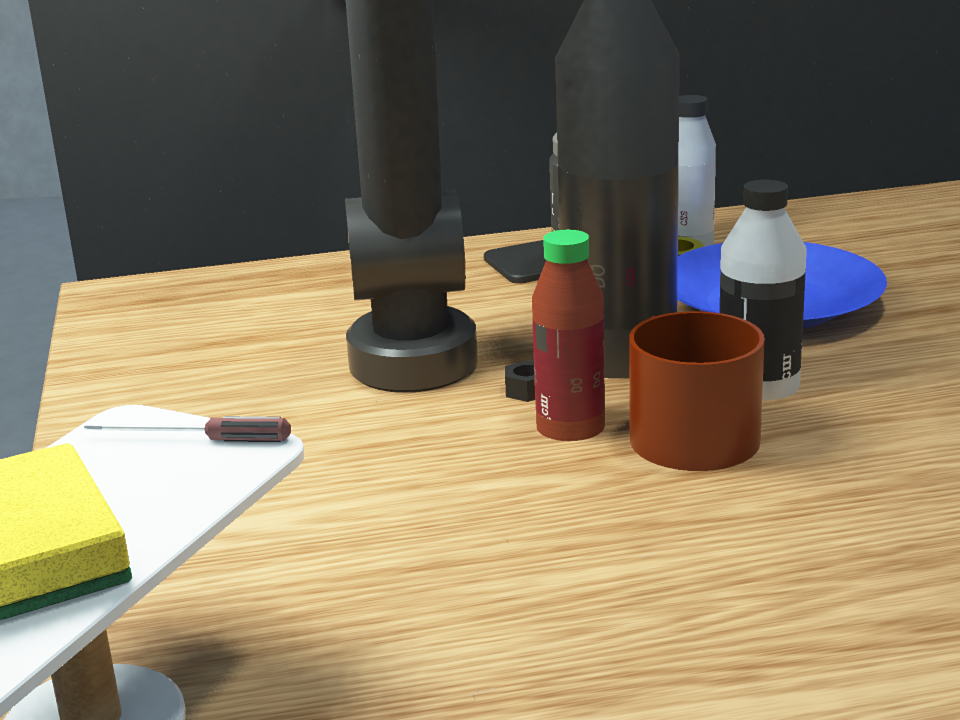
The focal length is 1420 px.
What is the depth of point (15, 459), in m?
0.69
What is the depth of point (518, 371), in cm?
105.6
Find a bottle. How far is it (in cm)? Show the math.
Position in the image: (767, 282)
Opposite edges: (720, 288), (804, 292)
Size in the image = sqrt((804 - 720)^2 + (292 - 288)^2) = 84 px
Physical size ≈ 5.8 cm
Distance from the camera = focal length * physical size / size in the image = 1420 * 5.8 / 84 = 98.0 cm
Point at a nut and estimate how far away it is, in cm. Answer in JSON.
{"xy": [520, 381], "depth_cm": 103.4}
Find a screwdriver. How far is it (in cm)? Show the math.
Position in the image: (220, 428)
Opposite edges: (84, 429), (290, 429)
Size in the image = 290 - 84 = 206 px
Physical size ≈ 11.3 cm
Distance from the camera = focal length * physical size / size in the image = 1420 * 11.3 / 206 = 77.9 cm
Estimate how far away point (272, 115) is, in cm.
153.4
